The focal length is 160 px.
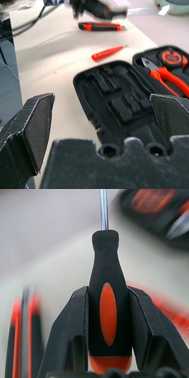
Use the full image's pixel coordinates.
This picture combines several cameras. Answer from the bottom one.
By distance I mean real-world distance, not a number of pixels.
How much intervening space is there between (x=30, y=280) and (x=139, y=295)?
15.7 cm

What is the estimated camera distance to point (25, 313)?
170 millimetres

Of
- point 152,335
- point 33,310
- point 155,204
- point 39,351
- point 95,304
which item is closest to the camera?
point 152,335

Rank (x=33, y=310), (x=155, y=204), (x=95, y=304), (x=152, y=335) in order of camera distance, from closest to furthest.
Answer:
1. (x=152, y=335)
2. (x=95, y=304)
3. (x=33, y=310)
4. (x=155, y=204)

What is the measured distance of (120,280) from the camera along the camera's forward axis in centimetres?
8.2

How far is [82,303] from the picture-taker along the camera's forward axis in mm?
71

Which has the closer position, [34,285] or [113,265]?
[113,265]

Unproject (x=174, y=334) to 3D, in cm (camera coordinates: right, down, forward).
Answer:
(3.0, 1.9, 5.9)

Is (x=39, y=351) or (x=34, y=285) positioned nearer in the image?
(x=39, y=351)

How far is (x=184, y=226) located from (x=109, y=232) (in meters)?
0.141

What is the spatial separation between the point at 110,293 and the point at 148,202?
193mm

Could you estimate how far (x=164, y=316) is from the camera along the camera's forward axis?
6.5cm

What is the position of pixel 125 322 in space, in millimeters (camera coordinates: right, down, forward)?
(15, 19, 75)

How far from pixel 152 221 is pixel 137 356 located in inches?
7.09

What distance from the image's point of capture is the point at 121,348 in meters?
0.073

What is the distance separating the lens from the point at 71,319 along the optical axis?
0.206 ft

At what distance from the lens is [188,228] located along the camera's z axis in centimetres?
18.3

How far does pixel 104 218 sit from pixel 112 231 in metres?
0.017

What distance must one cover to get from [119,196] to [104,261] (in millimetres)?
190

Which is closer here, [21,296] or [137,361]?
[137,361]

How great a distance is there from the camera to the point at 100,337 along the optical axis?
0.242ft

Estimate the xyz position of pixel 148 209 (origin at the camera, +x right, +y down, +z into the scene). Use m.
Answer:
(0.073, -0.100, 0.209)

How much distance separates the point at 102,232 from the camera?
0.093 m
